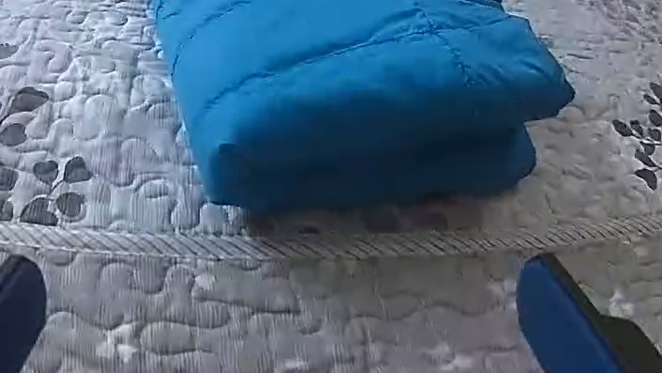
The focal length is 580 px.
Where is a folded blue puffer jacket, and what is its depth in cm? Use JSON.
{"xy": [351, 59], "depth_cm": 30.1}
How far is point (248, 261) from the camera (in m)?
0.300
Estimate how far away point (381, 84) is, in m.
0.292
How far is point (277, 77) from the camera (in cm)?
29.5
